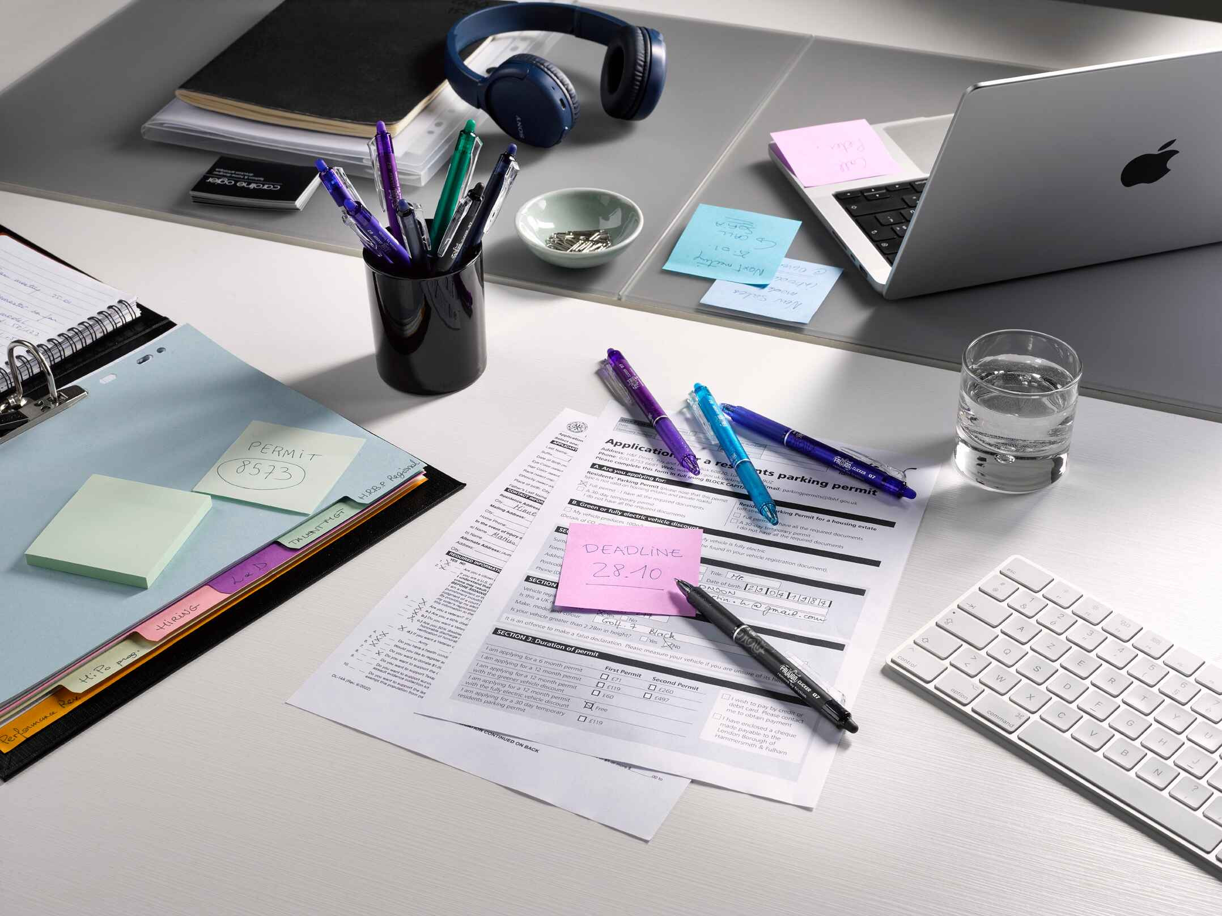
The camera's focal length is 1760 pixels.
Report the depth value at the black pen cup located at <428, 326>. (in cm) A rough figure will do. 103
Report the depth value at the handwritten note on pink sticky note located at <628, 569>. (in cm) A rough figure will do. 94
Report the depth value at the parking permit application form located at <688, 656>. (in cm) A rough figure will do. 89
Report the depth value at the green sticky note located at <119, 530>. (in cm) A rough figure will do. 93
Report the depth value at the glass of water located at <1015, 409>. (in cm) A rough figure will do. 99
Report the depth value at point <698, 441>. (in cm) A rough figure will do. 103
